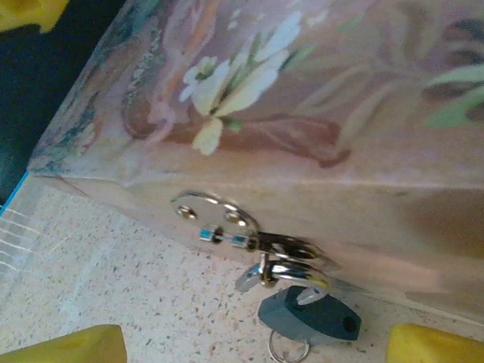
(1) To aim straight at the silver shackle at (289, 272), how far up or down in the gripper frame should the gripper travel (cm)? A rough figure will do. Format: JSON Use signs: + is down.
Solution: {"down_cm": -2}
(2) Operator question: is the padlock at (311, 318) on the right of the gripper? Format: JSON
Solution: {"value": true}
